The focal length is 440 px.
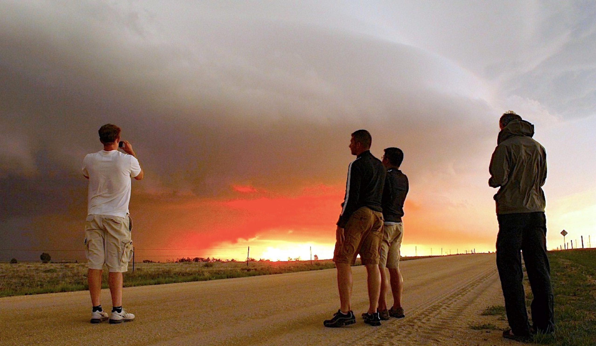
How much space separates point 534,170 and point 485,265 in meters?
24.9

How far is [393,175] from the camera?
604 cm

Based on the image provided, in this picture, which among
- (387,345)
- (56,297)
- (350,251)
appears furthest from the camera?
(56,297)

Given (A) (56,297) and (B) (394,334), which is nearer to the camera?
(B) (394,334)

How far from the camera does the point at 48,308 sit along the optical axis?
674 centimetres

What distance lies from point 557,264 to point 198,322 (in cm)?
2620

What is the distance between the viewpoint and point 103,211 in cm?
523

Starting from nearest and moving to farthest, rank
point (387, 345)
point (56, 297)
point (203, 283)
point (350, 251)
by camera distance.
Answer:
point (387, 345)
point (350, 251)
point (56, 297)
point (203, 283)

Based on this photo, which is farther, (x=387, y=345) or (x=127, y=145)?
(x=127, y=145)

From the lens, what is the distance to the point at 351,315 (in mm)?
5262

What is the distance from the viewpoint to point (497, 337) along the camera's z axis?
485cm

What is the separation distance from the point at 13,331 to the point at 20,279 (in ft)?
67.2

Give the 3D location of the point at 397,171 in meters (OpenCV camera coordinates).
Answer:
(1.39, -0.02, 6.18)

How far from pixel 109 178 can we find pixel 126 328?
1.74 m

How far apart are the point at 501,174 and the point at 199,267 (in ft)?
99.3

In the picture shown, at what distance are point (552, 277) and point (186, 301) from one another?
13.4 metres

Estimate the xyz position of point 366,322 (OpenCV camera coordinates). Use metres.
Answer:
(0.84, 1.84, 5.40)

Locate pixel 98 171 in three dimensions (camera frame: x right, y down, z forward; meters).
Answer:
(-2.38, -0.02, 5.28)

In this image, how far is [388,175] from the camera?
5973mm

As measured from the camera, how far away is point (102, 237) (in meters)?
5.25

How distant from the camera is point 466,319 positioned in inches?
246

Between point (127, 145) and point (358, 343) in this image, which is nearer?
point (358, 343)

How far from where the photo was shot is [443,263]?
99.1ft
